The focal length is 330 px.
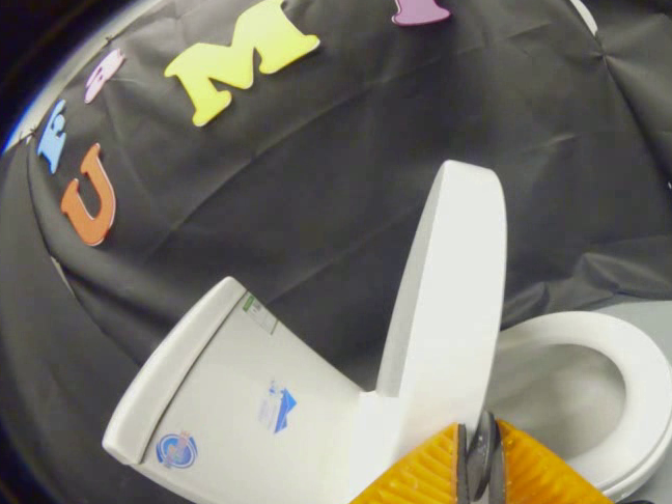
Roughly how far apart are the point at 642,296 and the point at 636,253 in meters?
0.17

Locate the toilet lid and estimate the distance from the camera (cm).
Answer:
(447, 295), 12.8 cm

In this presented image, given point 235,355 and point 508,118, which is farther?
point 508,118

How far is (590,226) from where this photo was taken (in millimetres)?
775

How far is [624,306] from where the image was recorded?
2.569 ft

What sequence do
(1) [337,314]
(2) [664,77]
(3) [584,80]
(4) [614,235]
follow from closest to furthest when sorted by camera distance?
(2) [664,77] → (3) [584,80] → (4) [614,235] → (1) [337,314]

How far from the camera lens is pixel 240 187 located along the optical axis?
0.91 metres

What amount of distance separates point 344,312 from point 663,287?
1.09 meters

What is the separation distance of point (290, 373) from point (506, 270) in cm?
79.2

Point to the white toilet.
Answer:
(259, 413)

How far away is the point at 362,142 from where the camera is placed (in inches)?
33.65

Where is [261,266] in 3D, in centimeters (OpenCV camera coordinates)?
(-23.3, 4.1, 101.5)

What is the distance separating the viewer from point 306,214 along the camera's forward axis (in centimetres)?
94.8

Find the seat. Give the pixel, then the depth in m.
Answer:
(642, 383), 0.226 m

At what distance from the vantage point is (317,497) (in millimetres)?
333

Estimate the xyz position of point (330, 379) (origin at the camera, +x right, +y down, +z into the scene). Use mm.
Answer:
(-24, 251, 558)

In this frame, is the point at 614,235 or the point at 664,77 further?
the point at 614,235

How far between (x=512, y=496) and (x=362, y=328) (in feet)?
3.55

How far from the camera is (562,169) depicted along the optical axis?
75.4 centimetres

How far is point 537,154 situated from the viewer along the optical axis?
30.41 inches
